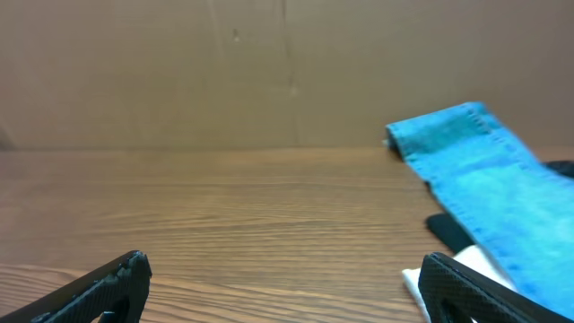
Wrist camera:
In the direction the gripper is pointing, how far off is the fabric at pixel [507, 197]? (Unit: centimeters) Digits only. 23.8
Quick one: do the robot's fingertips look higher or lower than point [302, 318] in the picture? higher
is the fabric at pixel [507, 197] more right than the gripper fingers yes
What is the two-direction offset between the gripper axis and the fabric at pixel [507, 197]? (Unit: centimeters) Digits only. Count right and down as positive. 27.6, 12.1
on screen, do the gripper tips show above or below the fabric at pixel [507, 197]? below
